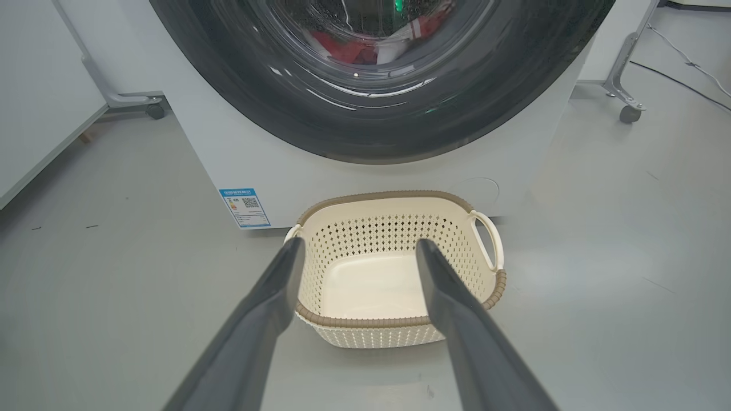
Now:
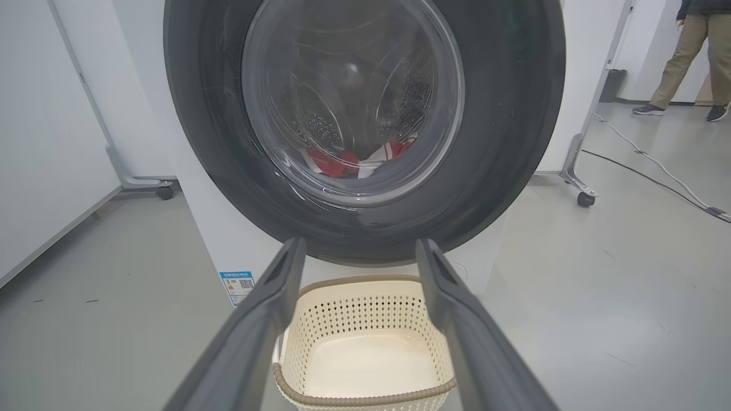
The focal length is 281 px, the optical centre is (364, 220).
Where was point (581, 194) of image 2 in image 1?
[626, 108]
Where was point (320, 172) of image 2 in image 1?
[329, 59]
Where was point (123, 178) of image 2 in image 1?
[108, 96]
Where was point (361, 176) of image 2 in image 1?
[381, 61]
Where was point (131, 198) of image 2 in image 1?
[120, 119]
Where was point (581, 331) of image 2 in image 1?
[617, 255]
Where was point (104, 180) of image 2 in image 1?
[87, 97]
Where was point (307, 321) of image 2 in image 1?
[320, 241]
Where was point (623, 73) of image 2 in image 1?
out of view
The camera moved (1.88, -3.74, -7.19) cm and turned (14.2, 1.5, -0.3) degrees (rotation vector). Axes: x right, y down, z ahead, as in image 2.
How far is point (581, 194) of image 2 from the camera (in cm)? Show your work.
Match in image 1: (626, 108)
Lens distortion: too large to triangulate
Depth by eye ≈ 103.0 cm
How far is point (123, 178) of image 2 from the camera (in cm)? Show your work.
Match in image 1: (108, 96)
Lens distortion: too large to triangulate
Depth by eye ≈ 110.2 cm
